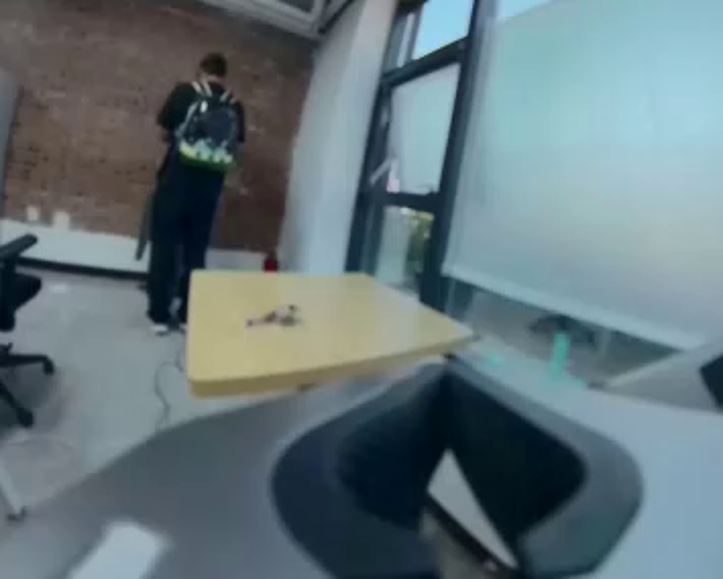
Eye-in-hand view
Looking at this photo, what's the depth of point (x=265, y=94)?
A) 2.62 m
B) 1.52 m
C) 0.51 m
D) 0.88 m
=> A
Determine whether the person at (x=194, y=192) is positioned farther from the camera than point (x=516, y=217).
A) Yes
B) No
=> A
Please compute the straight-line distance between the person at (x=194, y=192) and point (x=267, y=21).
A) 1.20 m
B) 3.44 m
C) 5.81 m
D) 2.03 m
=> D
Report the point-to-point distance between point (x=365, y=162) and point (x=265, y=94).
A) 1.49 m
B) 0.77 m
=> A
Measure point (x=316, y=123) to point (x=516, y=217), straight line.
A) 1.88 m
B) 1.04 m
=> A
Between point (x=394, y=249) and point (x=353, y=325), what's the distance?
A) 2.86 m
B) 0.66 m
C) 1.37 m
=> C
